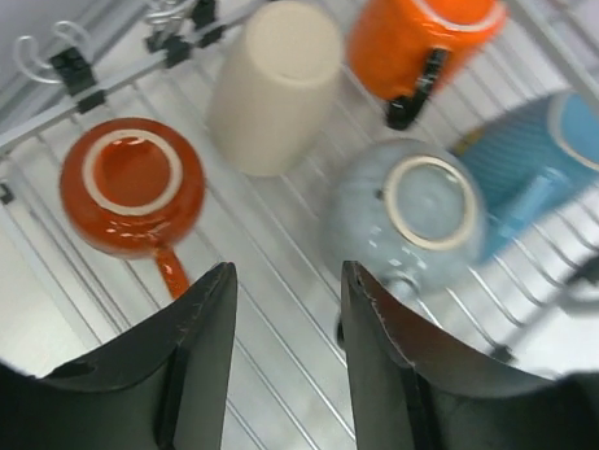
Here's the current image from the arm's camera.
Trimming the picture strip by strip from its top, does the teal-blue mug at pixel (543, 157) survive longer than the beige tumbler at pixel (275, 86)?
yes
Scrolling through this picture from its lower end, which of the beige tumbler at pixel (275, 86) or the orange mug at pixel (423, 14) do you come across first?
the beige tumbler
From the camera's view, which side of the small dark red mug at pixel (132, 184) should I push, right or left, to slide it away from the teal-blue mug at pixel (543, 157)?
right
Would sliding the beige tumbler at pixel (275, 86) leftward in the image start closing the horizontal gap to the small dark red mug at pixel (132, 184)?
yes
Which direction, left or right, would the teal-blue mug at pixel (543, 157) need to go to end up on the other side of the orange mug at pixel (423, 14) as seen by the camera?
left
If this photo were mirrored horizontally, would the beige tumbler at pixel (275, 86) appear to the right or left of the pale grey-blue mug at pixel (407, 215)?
right
